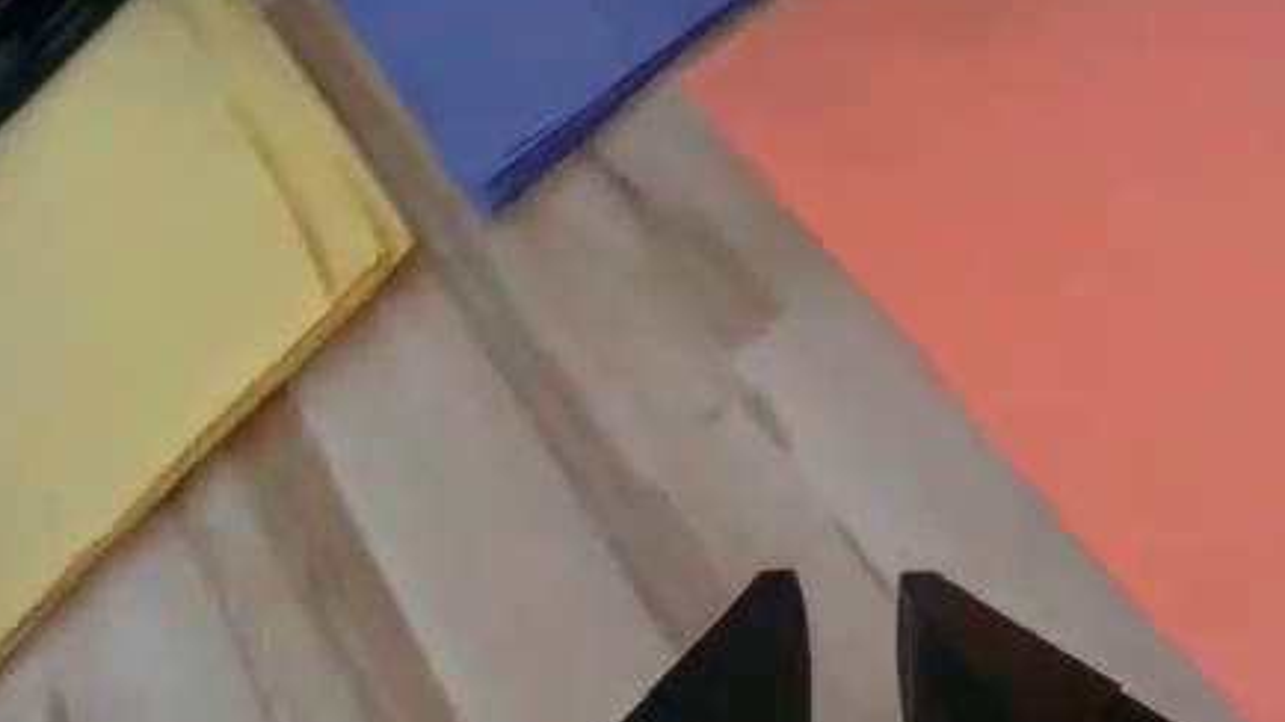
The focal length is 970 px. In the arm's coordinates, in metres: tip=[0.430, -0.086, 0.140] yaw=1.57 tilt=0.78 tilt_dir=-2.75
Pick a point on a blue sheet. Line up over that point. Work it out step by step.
Blue sheet: pixel (522, 16)
Spot straight below the gripper: (1029, 719)
Gap right in the picture ≈ -0.155 m
Gap up in the picture ≈ 0.249 m
Picture right, in the arm's axes = (cos(yaw), sin(yaw)) = (cos(1.57), sin(1.57)) = (0.001, 1.000)
Picture up, in the arm's axes = (-sin(yaw), cos(yaw)) = (-1.000, 0.001)
Move = gap right × picture right + gap up × picture up = -0.155 × (0.001, 1.000) + 0.249 × (-1.000, 0.001) = (-0.249, -0.155) m
Target = tip + move = (0.430, -0.086) + (-0.249, -0.155) = (0.181, -0.241) m
Length of the move = √((-0.249)² + (-0.155)²) = 0.293 m
Lined up before the move (within 0.02 m)? 0.293 ≥ 0.02, so no
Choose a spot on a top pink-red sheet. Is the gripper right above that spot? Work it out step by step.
Top pink-red sheet: pixel (1259, 181)
Spot straight below the gripper: (1029, 719)
Gap right in the picture ≈ 0.071 m
Gap up in the picture ≈ 0.131 m
Picture right, in the arm's axes = (cos(yaw), sin(yaw)) = (cos(1.57), sin(1.57)) = (0.001, 1.000)
Picture up, in the arm's axes = (-sin(yaw), cos(yaw)) = (-1.000, 0.001)
Move = gap right × picture right + gap up × picture up = 0.071 × (0.001, 1.000) + 0.131 × (-1.000, 0.001) = (-0.131, 0.071) m
Target = tip + move = (0.430, -0.086) + (-0.131, 0.071) = (0.299, -0.015) m
Length of the move = √((-0.131)² + 0.071²) = 0.149 m
Lined up (within 0.02 m)? 0.149 ≥ 0.02, so no
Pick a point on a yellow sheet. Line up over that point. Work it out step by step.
Yellow sheet: pixel (146, 247)
Spot straight below the gripper: (1029, 719)
Gap right in the picture ≈ -0.323 m
Gap up in the picture ≈ 0.188 m
Picture right, in the arm's axes = (cos(yaw), sin(yaw)) = (cos(1.57), sin(1.57)) = (0.001, 1.000)
Picture up, in the arm's axes = (-sin(yaw), cos(yaw)) = (-1.000, 0.001)
Move = gap right × picture right + gap up × picture up = -0.323 × (0.001, 1.000) + 0.188 × (-1.000, 0.001) = (-0.188, -0.323) m
Target = tip + move = (0.430, -0.086) + (-0.188, -0.323) = (0.242, -0.409) m
Length of the move = √((-0.188)² + (-0.323)²) = 0.374 m
Lined up before the move (within 0.02 m)? 0.374 ≥ 0.02, so no
